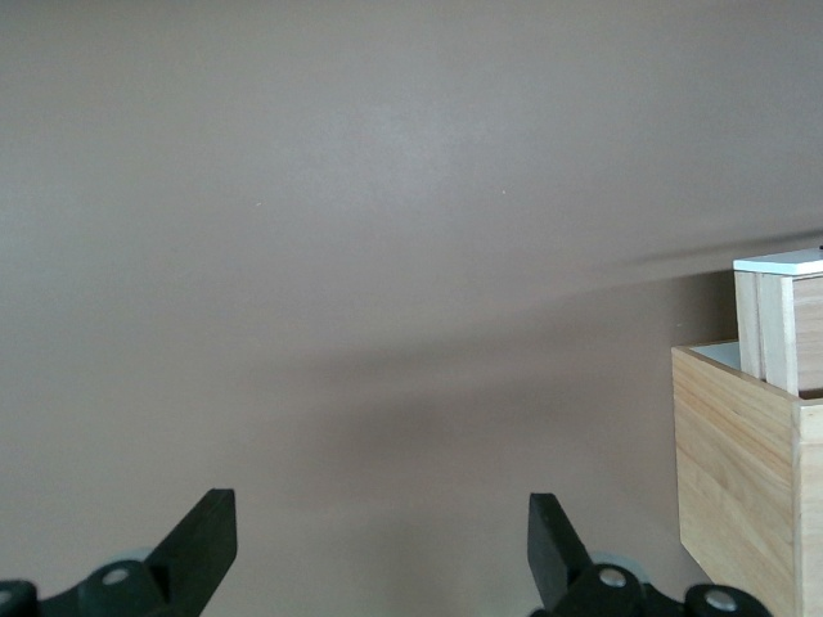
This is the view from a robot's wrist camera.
<question>Distance, please: fingertips to the box near (747, 436). (Unit: inches) Round it.</question>
<answer>I estimate 17 inches.</answer>
